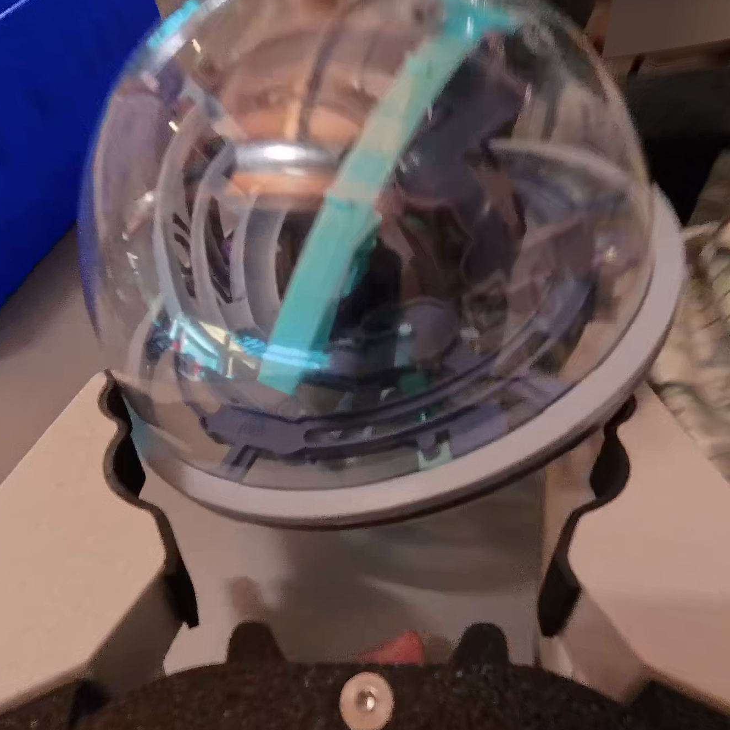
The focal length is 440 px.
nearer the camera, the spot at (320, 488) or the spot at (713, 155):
The spot at (320, 488)
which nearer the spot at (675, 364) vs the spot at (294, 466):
The spot at (294, 466)
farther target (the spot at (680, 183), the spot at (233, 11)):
The spot at (680, 183)
